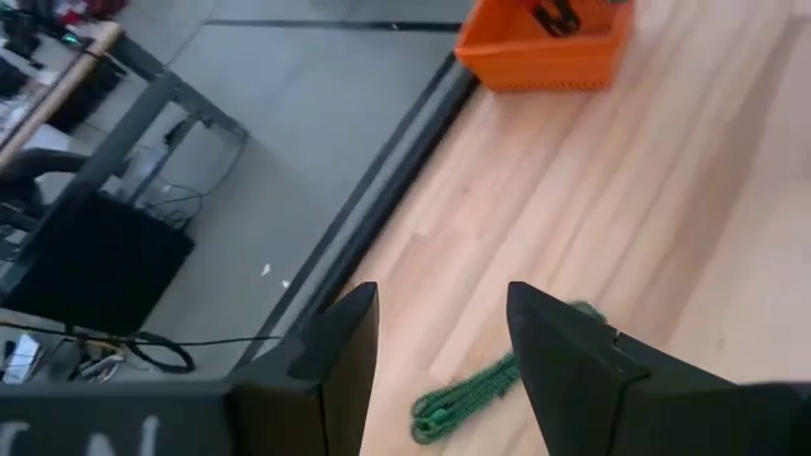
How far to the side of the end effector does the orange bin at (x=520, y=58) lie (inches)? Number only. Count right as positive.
3.7
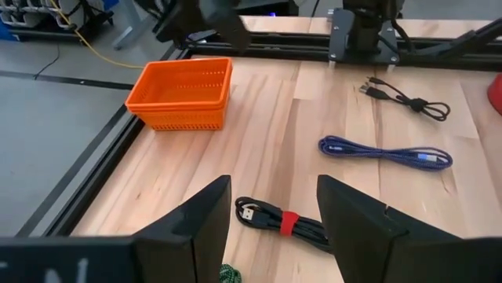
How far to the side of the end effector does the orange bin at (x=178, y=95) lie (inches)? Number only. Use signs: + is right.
-5.9
